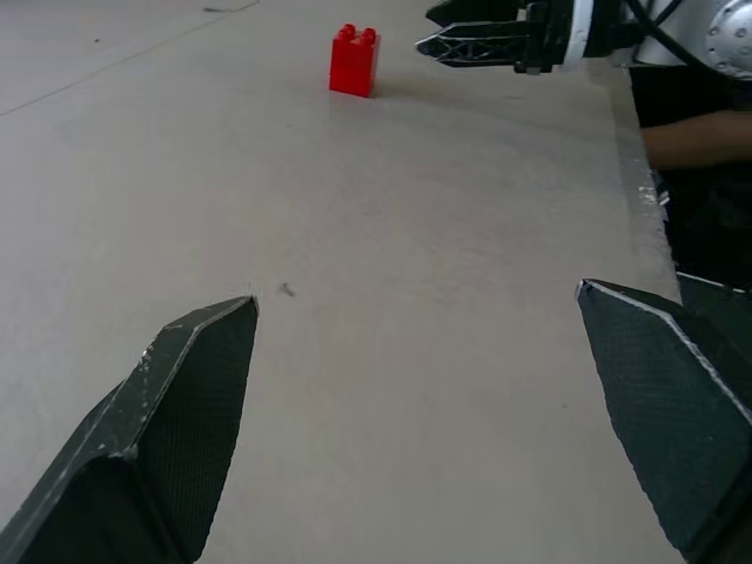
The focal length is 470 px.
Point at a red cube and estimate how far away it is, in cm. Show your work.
Position in the image: (353, 59)
Endpoints: (347, 93), (358, 30)
Span in the image = sqrt((358 - 347)^2 + (93 - 30)^2) = 64 px
Real span: about 4.8 cm
Distance = focal length * real span / span in the image = 470 * 4.8 / 64 = 35.2 cm
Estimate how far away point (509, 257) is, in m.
0.234
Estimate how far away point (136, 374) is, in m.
0.067
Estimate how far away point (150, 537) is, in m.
0.063
